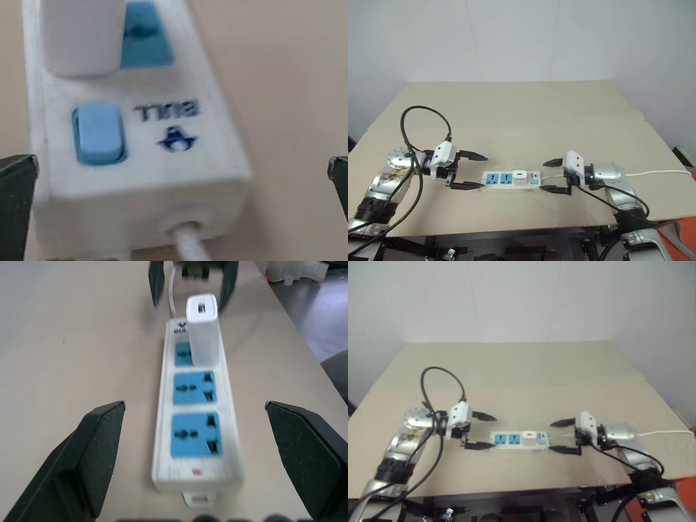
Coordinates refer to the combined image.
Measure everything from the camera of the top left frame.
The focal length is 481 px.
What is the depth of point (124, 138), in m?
0.131
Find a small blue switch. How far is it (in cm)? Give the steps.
Position in the image: (98, 134)
Endpoints: (75, 136), (124, 130)
Size in the image = sqrt((124 - 75)^2 + (136 - 130)^2) = 49 px
True size ≈ 1.3 cm
Depth = focal length * true size / size in the image = 481 * 1.3 / 49 = 12.8 cm
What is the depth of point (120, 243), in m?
0.135
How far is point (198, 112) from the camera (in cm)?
14.0
